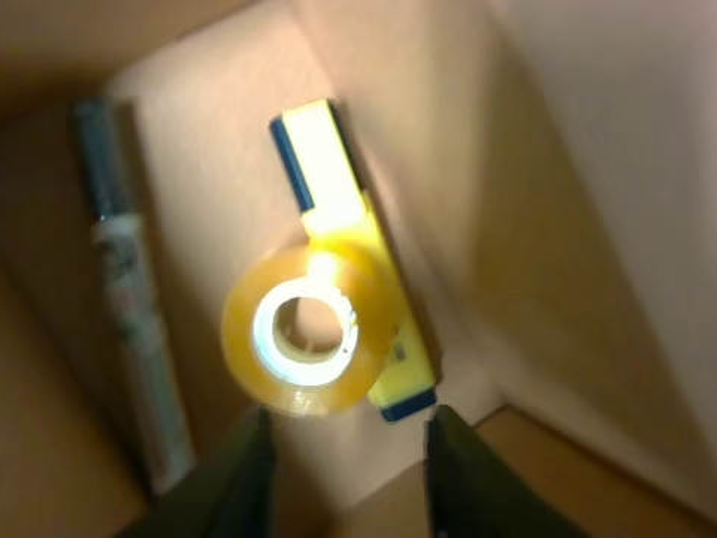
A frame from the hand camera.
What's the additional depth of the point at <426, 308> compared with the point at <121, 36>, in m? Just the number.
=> 0.051
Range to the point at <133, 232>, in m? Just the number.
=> 0.163
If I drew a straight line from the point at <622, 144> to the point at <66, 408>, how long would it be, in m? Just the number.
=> 0.172
